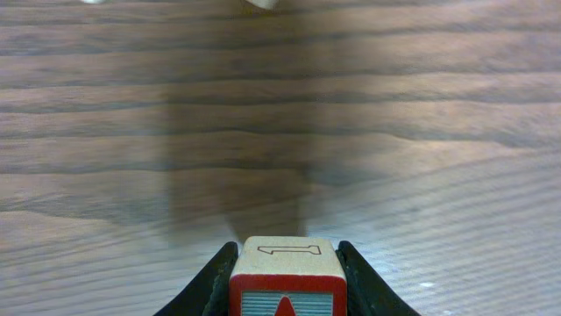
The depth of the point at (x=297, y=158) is 121 millimeters.
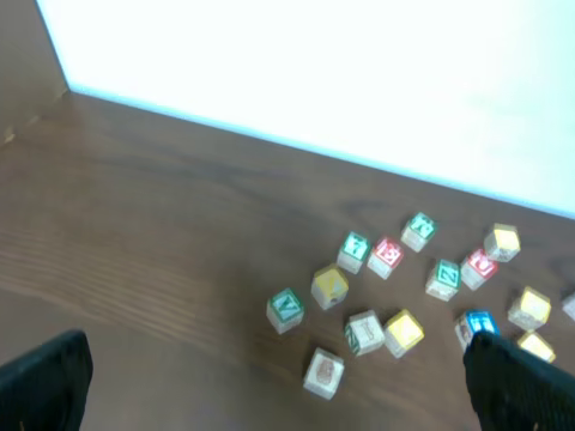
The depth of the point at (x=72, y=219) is 497 millimeters.
